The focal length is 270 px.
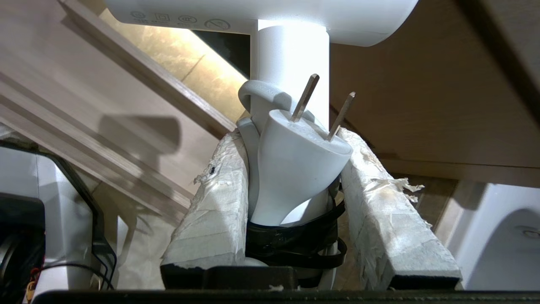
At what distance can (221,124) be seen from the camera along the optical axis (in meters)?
0.546

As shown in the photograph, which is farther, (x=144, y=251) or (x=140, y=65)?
(x=144, y=251)

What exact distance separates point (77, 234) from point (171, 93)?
0.343 m

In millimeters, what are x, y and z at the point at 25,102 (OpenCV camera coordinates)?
(-395, -82, 434)

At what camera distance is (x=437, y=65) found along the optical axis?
0.340 meters

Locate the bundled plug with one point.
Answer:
[295,169]

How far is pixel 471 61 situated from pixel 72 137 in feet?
1.839

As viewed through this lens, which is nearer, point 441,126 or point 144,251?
point 441,126

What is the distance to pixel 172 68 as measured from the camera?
32.09 inches

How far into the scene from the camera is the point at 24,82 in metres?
0.502

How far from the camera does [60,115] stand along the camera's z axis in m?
0.514

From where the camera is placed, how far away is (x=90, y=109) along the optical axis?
541 mm

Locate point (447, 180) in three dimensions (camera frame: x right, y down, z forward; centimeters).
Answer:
(37.5, 5.7, 58.5)

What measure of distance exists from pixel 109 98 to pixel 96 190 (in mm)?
321

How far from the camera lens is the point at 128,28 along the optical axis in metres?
0.768

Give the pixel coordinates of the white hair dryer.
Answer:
(291, 46)

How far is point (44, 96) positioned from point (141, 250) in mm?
489

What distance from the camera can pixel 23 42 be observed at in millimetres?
496

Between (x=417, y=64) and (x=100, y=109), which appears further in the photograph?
(x=100, y=109)
